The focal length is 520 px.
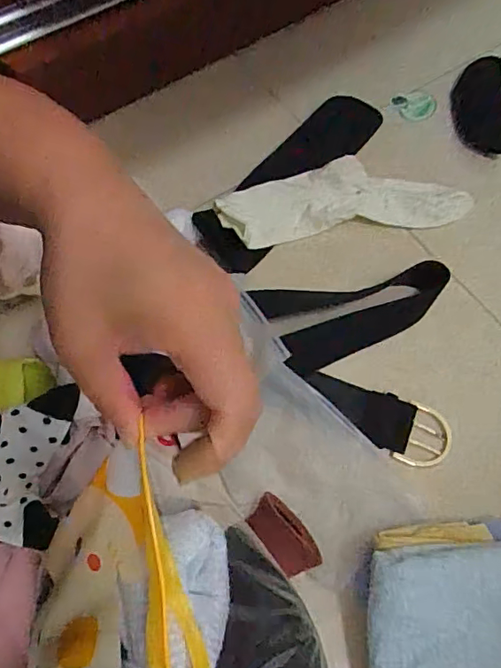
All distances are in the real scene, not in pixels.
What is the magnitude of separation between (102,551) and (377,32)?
834 millimetres

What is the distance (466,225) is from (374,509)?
0.325m

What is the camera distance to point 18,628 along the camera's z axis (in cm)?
39.1

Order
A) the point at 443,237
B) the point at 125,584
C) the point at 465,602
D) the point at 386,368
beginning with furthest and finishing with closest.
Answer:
the point at 443,237 > the point at 386,368 > the point at 465,602 > the point at 125,584

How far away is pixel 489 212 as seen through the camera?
60.4cm

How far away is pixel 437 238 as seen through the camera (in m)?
0.590

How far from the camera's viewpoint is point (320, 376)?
1.697 ft

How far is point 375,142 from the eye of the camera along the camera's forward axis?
2.234ft

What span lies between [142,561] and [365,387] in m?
0.344

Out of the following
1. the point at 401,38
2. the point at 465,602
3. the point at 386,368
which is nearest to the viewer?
the point at 465,602

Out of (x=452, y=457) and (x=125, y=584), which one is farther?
(x=452, y=457)

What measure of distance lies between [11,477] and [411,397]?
36.9 cm

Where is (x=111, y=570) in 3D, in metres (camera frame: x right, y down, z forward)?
(-0.062, 0.105, 0.217)

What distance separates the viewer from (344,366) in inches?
20.44

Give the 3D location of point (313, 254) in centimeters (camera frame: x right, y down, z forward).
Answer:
(6.6, -8.4, 57.7)

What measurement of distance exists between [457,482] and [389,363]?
12.2 centimetres

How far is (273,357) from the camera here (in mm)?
429

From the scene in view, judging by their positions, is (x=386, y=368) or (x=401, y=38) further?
(x=401, y=38)

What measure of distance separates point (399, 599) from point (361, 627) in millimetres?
57

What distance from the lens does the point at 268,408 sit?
1.539ft

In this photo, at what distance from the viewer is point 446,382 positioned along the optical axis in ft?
1.666

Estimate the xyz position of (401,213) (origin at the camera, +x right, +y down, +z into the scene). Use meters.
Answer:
(0.162, -0.130, 0.597)

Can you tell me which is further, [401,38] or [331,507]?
[401,38]
